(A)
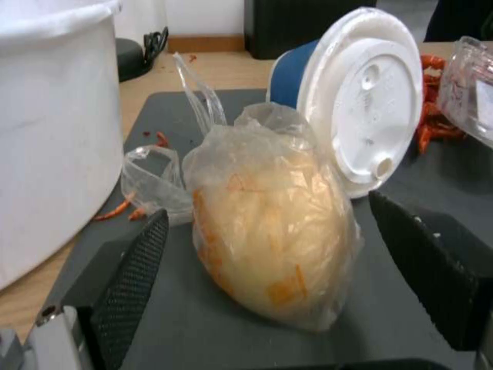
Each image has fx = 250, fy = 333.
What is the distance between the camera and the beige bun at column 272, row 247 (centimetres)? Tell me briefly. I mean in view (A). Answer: 9.8 cm from the camera.
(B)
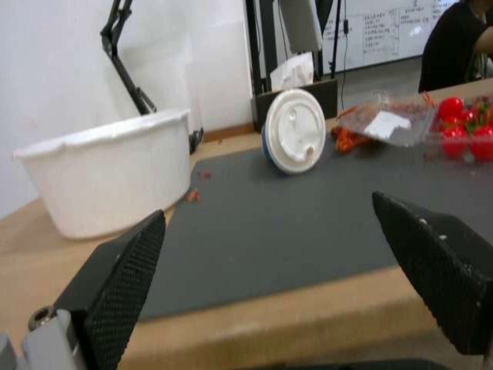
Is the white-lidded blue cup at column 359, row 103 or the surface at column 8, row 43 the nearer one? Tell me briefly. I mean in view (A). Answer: I'd say the surface at column 8, row 43.
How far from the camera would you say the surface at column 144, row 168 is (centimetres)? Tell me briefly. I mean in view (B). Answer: About 30.6 cm from the camera.
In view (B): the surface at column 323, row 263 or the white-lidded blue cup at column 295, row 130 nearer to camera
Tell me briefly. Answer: Pretty sure it's the surface at column 323, row 263.
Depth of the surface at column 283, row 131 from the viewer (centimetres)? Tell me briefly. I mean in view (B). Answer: 34.7 cm, roughly.
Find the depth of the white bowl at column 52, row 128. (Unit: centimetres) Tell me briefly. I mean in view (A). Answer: Somewhere near 12.0 cm.
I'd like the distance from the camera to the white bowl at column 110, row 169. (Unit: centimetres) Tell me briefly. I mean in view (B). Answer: I'd say 28.4 cm.
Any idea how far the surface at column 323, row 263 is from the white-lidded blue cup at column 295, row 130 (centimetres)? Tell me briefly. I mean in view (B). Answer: Close to 18.1 cm.
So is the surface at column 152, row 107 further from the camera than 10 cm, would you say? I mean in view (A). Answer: yes
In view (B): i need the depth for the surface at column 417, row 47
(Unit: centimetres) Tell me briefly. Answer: Maybe 252.4 cm.
